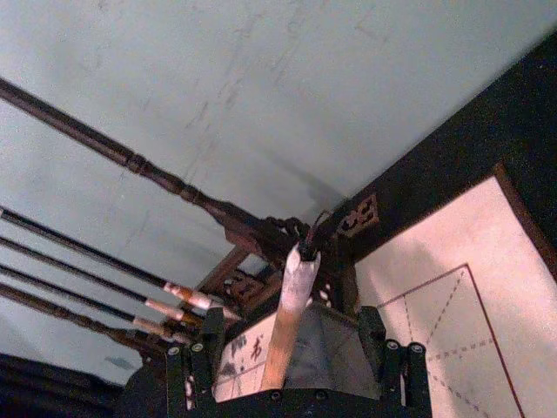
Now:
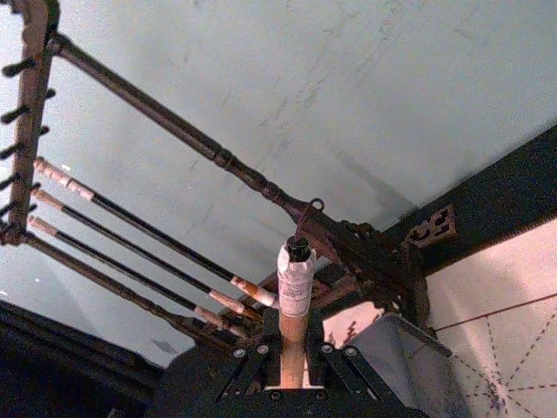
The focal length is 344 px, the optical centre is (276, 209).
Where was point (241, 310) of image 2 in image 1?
[180, 316]
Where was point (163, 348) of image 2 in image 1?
[118, 365]
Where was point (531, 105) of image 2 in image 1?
[433, 96]
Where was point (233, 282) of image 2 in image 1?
[167, 288]
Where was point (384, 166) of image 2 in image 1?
[311, 161]
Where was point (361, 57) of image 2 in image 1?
[274, 55]
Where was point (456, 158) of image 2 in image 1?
[375, 148]
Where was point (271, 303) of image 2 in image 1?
[208, 305]
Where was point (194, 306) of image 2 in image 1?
[132, 317]
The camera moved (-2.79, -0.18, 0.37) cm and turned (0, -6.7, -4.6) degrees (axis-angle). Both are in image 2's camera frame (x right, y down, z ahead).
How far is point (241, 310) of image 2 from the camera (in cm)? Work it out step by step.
Match in image 1: (180, 316)
Lens distortion: small
With the camera's turn undone = (180, 316) rotated by (0, 6.7, 4.6) degrees = (214, 307)
Disparity in x = 214 − 241 = -27 px
Pixels from centre = 214 − 276 = -62 px
Depth = (focal length × move right − pixels from centre × move ahead) / disparity = (344 × (-2.79) − (-62) × 0.37) / (-27) = (-959.76 − (-22.94)) / (-27) = -936.82 / (-27) = 34.7 cm
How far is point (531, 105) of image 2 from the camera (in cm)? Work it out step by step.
Match in image 1: (433, 96)
Lens distortion: small
With the camera's turn undone = (433, 96) rotated by (0, 6.7, 4.6) degrees = (494, 104)
Disparity in x = 494 − 531 = -37 px
Pixels from centre = 494 − 276 = 218 px
Depth = (focal length × move right − pixels from centre × move ahead) / disparity = (344 × (-2.79) − 218 × 0.37) / (-37) = (-959.76 − 80.66) / (-37) = -1040.42 / (-37) = 28.1 cm
